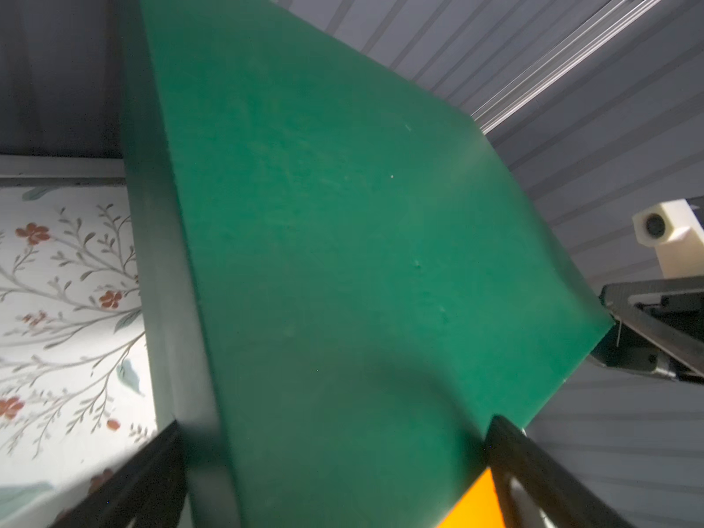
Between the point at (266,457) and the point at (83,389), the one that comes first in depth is the point at (266,457).
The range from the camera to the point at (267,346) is 7.6 centimetres.
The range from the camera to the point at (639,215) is 29.1 centimetres.
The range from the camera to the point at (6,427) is 19.0 centimetres.
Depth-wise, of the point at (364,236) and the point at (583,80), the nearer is the point at (364,236).
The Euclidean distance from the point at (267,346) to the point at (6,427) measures 25.7 centimetres.
